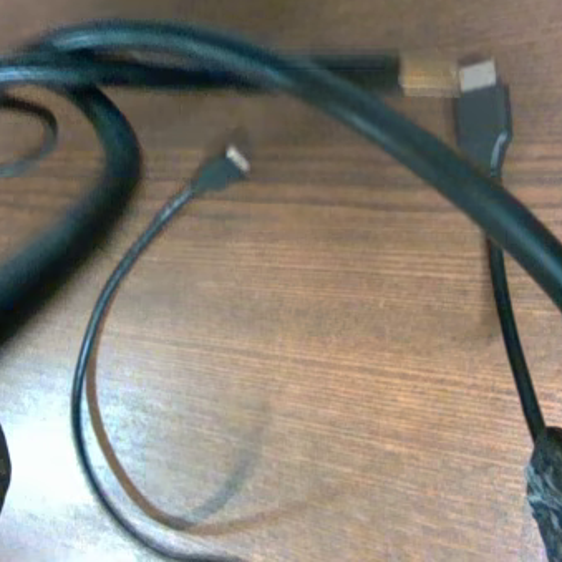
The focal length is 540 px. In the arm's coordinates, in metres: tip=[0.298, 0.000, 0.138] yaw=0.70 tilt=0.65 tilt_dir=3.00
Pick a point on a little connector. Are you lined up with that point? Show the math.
Little connector: at (232, 158)
Where the gripper would land if lowered vertically: (433, 357)
Gap right in the image ~ -0.099 m
Gap up in the image ~ 0.095 m
Image right, in the arm's axes = (cos(yaw), sin(yaw)) = (cos(0.70), sin(0.70)) = (0.765, 0.644)
Image up, in the arm's axes = (-sin(yaw), cos(yaw)) = (-0.644, 0.765)
Move = gap right * image right + gap up * image up = -0.099 * (0.765, 0.644) + 0.095 * (-0.644, 0.765) = (-0.137, 0.009) m
New position = tip + move = (0.298, 0.000) + (-0.137, 0.009) = (0.161, 0.009) m
Length of the move = sqrt((-0.137)**2 + 0.009**2) = 0.137 m
Lined up (within 0.02 m)? 0.137 >= 0.02, so no
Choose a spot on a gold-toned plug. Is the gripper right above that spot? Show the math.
Gold-toned plug: at (431, 72)
Where the gripper would land if lowered vertically: (433, 357)
Gap right in the image ~ 0.000 m
Gap up in the image ~ 0.123 m
Image right, in the arm's axes = (cos(yaw), sin(yaw)) = (cos(0.70), sin(0.70)) = (0.765, 0.644)
Image up, in the arm's axes = (-sin(yaw), cos(yaw)) = (-0.644, 0.765)
Move = gap right * image right + gap up * image up = 0.000 * (0.765, 0.644) + 0.123 * (-0.644, 0.765) = (-0.079, 0.094) m
New position = tip + move = (0.298, 0.000) + (-0.079, 0.094) = (0.219, 0.094) m
Length of the move = sqrt((-0.079)**2 + 0.094**2) = 0.123 m
Lined up (within 0.02 m)? 0.123 >= 0.02, so no
